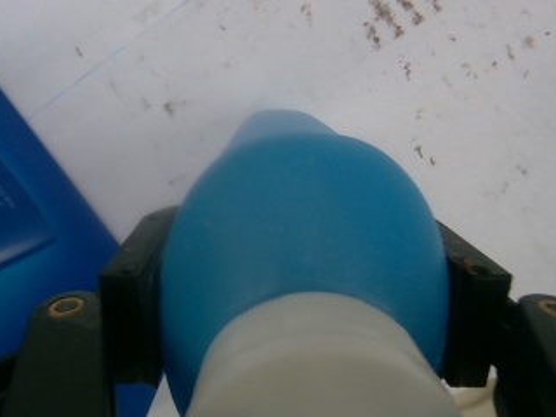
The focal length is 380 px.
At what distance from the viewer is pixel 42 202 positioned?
0.180 meters

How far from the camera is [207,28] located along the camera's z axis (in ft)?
0.659

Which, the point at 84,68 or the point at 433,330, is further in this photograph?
the point at 84,68

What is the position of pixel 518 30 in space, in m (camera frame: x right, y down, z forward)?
(0.136, -0.101, 0.224)

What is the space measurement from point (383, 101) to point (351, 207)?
0.169 metres

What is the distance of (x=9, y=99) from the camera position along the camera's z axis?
0.649 feet

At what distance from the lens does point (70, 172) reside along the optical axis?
21.1cm

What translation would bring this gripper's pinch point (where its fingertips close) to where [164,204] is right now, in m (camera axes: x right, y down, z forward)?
(-0.069, -0.010, 0.108)

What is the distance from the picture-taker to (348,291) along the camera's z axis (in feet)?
0.232

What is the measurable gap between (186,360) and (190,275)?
17 mm

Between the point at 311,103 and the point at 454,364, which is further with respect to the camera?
the point at 311,103

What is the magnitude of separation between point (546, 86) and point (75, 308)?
272mm

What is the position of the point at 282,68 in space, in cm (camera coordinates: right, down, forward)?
(0.2, -7.8, 21.2)

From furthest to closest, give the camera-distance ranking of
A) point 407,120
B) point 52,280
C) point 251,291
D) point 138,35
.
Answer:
point 407,120 → point 138,35 → point 52,280 → point 251,291

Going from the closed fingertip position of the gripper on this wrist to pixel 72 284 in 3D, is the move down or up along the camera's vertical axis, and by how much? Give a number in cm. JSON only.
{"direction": "down", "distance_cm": 2.8}

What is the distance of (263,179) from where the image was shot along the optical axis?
0.076 meters

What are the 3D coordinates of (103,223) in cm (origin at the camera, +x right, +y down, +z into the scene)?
(-10.5, 0.9, 22.0)

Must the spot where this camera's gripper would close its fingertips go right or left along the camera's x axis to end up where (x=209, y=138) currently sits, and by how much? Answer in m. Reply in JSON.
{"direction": "left", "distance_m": 0.040}

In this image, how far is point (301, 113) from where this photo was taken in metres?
0.215

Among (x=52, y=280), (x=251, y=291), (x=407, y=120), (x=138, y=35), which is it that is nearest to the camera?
(x=251, y=291)

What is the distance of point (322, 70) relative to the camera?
216 mm

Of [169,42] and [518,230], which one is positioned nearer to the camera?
[169,42]

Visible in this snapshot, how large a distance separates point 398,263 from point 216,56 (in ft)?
0.556

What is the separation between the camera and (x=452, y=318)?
0.086 metres

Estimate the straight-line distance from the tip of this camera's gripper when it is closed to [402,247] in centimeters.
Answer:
4.3

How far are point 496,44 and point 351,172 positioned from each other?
20.2cm

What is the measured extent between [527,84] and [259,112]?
15.9 centimetres
